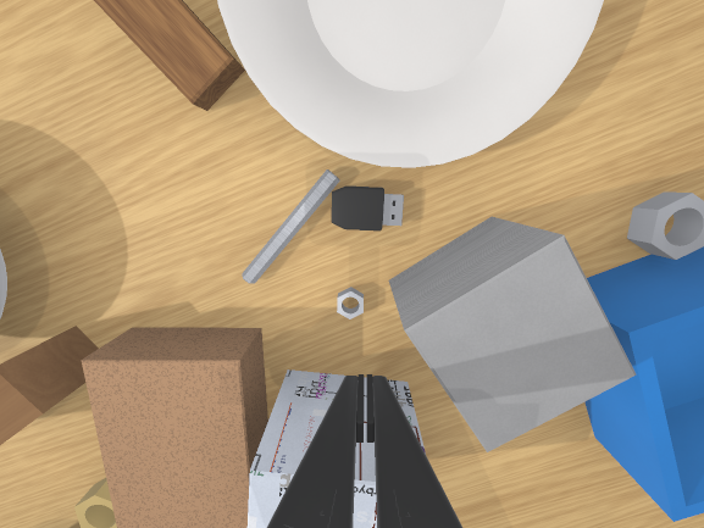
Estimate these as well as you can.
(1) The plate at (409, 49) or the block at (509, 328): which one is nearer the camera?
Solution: The block.
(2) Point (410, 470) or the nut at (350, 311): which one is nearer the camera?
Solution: Point (410, 470).
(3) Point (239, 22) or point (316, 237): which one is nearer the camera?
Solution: Point (239, 22).
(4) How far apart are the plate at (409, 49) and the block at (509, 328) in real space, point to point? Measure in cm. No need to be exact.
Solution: 12cm.
